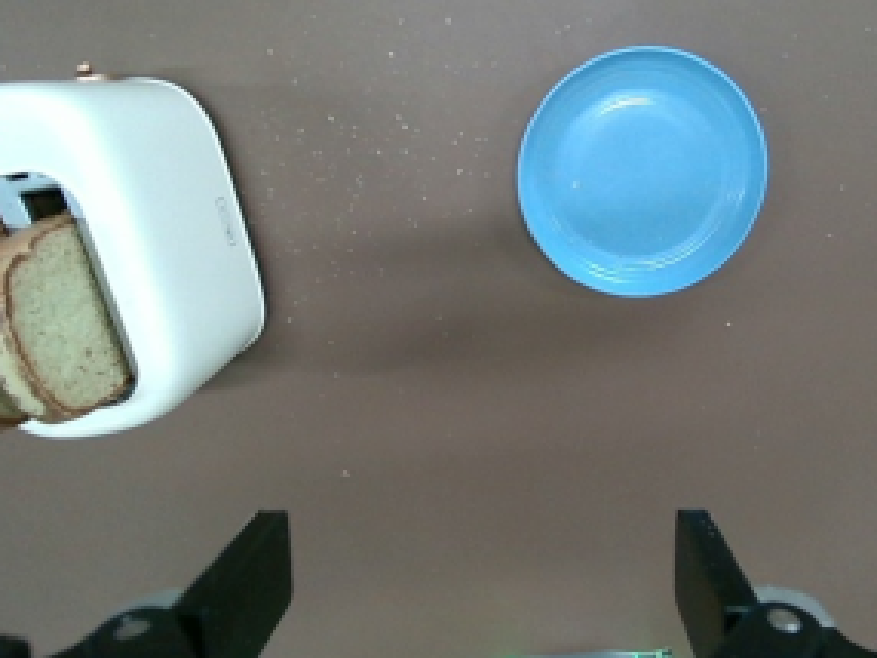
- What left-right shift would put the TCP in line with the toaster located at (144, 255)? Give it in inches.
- left by 8.8 inches
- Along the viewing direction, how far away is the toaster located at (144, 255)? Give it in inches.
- roughly 15.6 inches
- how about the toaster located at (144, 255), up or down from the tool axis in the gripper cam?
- up
